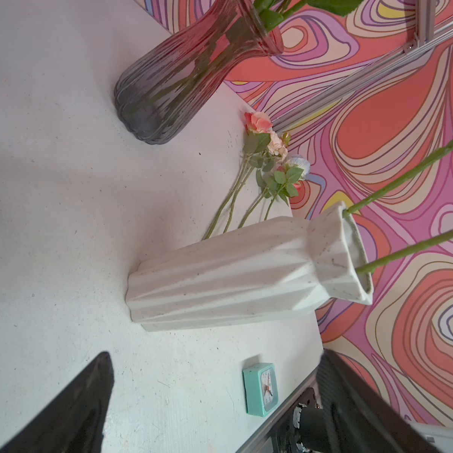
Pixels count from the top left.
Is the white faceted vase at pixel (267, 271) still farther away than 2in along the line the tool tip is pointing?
Yes
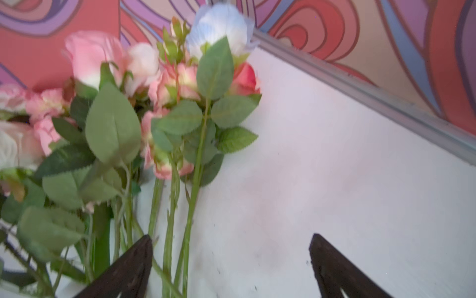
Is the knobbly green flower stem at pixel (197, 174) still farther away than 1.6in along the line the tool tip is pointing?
Yes
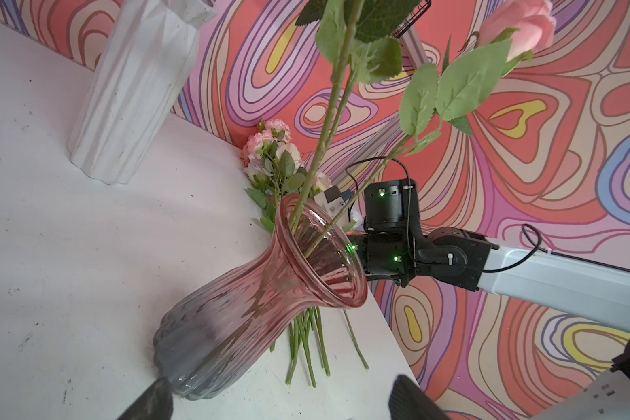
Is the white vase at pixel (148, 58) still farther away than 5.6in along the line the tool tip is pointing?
Yes
